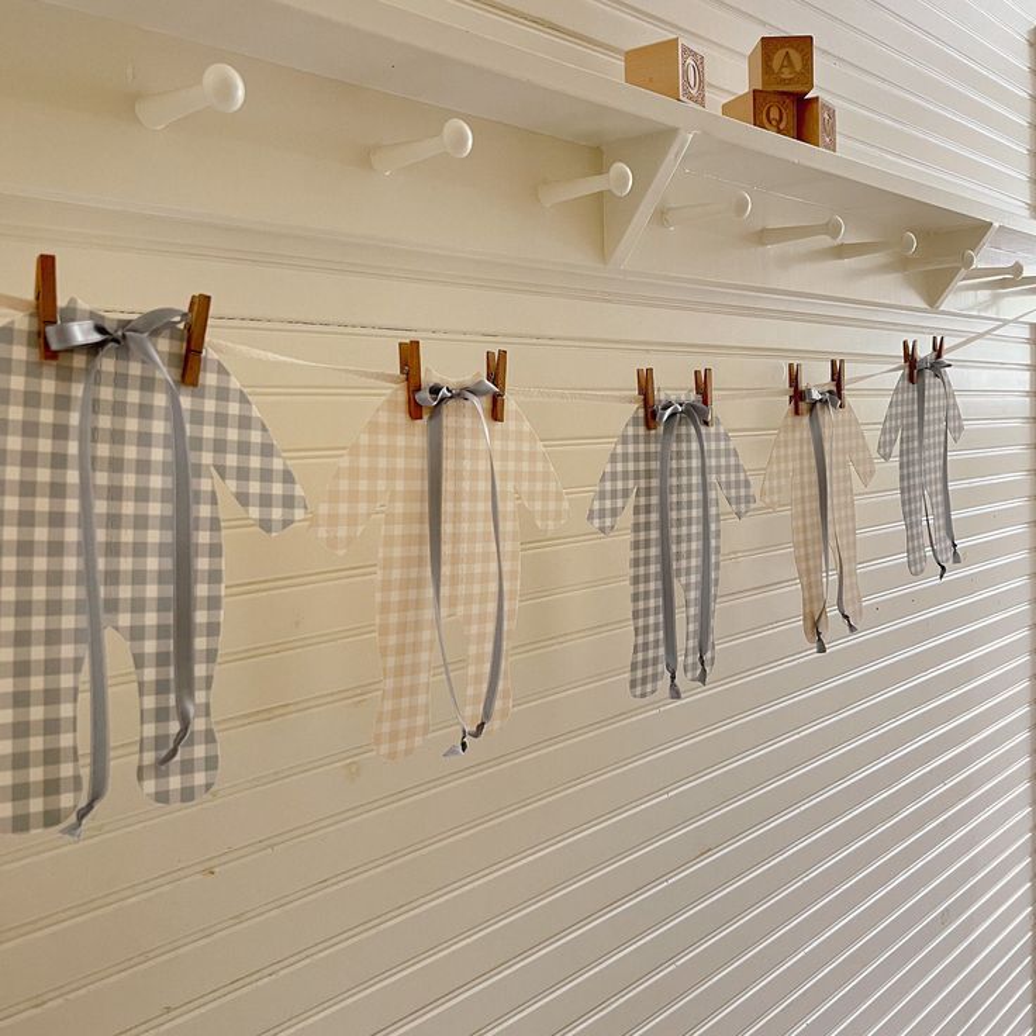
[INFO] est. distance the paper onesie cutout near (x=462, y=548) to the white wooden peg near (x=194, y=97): 26 cm
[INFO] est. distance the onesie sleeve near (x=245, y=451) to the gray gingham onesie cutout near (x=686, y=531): 35 cm
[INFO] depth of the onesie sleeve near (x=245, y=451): 71 cm
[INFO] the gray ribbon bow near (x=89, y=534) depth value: 66 cm
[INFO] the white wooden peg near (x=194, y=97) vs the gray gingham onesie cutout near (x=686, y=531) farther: The gray gingham onesie cutout
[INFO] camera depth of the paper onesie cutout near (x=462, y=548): 81 cm
